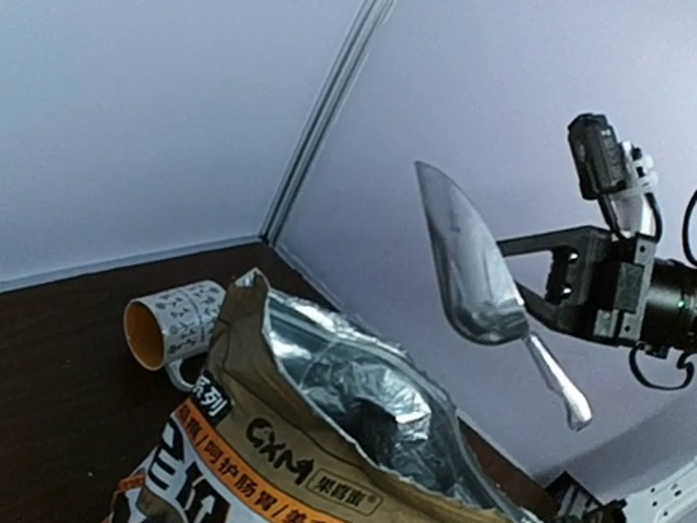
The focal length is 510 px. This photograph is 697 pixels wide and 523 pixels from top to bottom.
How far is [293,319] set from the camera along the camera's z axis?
0.951 feet

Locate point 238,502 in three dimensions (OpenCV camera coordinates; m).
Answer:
(-0.057, 0.122, 0.233)

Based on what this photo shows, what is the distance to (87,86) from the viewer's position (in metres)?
0.532

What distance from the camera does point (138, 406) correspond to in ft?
1.719

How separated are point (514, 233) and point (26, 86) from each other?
27.02 inches

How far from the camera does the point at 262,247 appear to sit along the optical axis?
94.5 centimetres

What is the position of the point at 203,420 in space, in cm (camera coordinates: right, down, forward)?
(-7.5, 8.1, 24.5)

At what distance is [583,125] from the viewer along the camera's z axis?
0.297 meters

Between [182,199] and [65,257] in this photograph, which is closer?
[65,257]

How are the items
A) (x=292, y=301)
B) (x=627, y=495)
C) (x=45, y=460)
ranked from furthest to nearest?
1. (x=627, y=495)
2. (x=45, y=460)
3. (x=292, y=301)

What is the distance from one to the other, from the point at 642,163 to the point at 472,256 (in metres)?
0.136

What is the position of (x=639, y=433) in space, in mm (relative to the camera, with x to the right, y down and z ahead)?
(444, 258, 653)

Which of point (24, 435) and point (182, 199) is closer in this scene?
point (24, 435)

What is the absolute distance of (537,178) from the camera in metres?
0.704

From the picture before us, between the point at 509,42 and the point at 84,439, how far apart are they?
2.510 ft

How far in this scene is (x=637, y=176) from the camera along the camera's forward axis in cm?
28.2

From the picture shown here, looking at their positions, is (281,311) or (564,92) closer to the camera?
(281,311)

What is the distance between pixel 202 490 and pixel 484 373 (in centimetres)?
63.2

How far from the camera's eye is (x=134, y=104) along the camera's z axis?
0.601m

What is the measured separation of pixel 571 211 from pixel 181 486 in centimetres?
62.7

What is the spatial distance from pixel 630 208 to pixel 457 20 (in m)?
0.565

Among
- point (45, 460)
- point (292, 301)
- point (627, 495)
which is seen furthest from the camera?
point (627, 495)

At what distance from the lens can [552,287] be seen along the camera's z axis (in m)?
0.304
